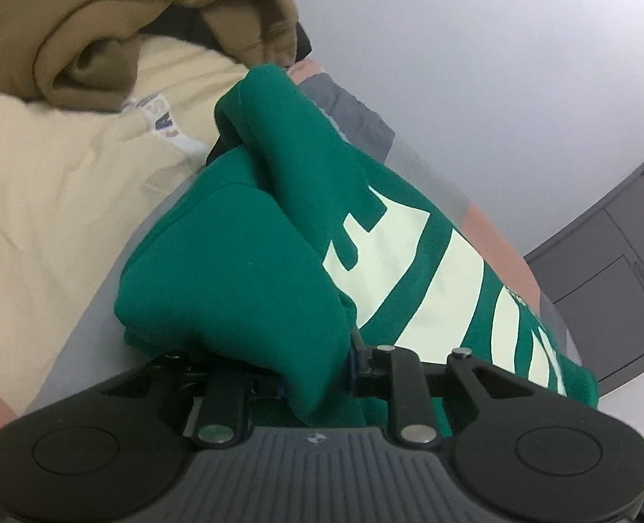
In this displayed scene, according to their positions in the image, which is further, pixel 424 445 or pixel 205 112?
pixel 205 112

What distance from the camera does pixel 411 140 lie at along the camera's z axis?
4.863 feet

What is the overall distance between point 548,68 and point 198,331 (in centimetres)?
168.6

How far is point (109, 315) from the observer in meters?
0.148

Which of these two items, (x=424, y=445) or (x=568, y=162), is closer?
(x=424, y=445)

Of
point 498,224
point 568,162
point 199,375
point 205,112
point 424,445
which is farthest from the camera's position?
point 498,224

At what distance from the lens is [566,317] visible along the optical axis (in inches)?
49.21

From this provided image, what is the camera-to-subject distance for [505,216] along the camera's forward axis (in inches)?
63.31

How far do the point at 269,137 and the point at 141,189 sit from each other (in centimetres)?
11.4

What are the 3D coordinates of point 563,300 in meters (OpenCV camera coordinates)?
(1.138, 0.189, 1.314)

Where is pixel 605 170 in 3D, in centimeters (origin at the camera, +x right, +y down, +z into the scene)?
(148.1, -46.2, 127.5)

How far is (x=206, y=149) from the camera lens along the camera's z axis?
0.264m

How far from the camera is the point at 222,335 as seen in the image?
0.089 m

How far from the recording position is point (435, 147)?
147.9 cm

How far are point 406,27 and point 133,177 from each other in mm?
1410

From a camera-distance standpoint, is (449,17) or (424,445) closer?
(424,445)

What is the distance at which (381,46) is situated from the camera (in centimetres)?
123.3

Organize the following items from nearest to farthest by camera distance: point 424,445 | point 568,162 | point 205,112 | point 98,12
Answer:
point 424,445, point 98,12, point 205,112, point 568,162

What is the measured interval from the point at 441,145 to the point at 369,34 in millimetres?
610

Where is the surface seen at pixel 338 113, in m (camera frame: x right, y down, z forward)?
(0.025, -0.216, 0.466)

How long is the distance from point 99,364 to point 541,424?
0.560 ft

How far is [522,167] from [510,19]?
720 mm

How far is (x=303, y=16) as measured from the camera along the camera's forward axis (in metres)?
1.200
